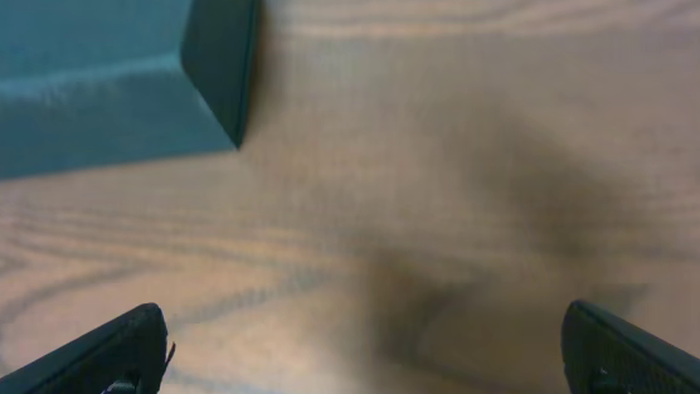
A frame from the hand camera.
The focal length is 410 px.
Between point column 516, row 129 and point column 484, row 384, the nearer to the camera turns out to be point column 484, row 384.
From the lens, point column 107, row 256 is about 25.1 cm away.
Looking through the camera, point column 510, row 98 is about 25.9 cm away.
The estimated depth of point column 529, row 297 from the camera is 20.3 cm.
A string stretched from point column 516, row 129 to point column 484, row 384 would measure 14.7 cm.
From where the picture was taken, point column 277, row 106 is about 28.6 cm away.
